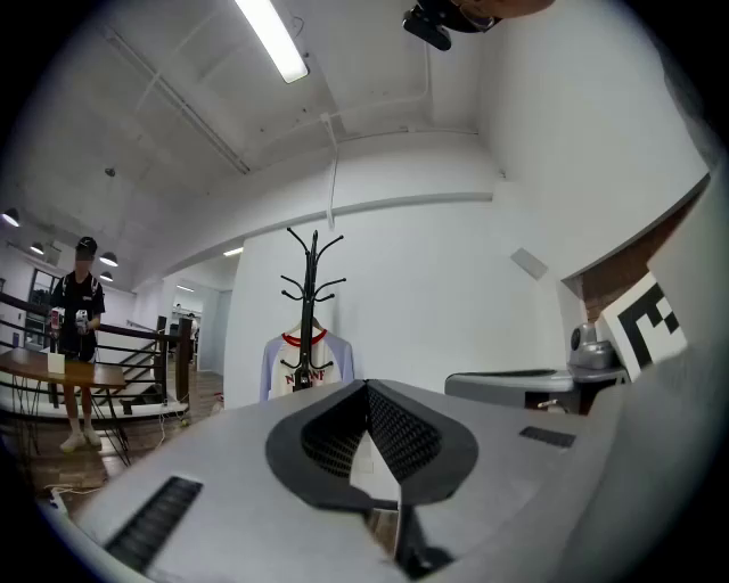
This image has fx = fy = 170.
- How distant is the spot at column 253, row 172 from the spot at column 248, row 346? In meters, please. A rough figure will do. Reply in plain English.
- Straight line: 2.5 metres.
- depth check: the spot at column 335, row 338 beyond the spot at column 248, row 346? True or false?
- false
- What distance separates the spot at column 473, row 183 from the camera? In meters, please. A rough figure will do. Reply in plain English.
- Its depth is about 1.1 metres.
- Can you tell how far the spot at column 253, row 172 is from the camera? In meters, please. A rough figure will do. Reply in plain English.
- 2.0 metres from the camera.
